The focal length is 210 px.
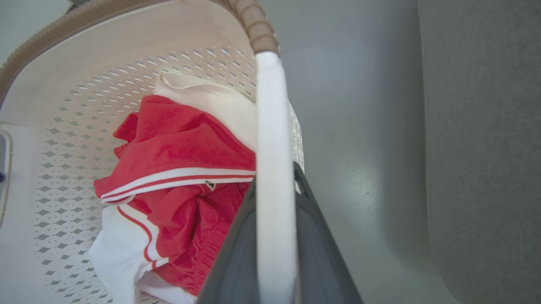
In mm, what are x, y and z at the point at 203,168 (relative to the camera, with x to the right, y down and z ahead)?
(-49, 13, 153)

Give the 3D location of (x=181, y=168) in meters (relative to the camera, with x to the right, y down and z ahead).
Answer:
(-0.065, 0.012, 0.151)

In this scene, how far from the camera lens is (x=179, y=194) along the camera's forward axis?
0.151 meters

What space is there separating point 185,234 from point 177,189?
3.3 centimetres

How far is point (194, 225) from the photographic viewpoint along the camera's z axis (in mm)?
153

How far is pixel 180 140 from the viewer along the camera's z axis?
160 mm

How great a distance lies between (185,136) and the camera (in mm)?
160

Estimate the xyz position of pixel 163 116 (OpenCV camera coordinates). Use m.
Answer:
(-0.093, -0.030, 0.178)

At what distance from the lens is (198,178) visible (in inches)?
5.98

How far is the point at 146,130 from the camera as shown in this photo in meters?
0.178

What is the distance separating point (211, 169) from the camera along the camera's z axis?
0.154 metres

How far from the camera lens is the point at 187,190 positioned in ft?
0.501

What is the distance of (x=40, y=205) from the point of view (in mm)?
185
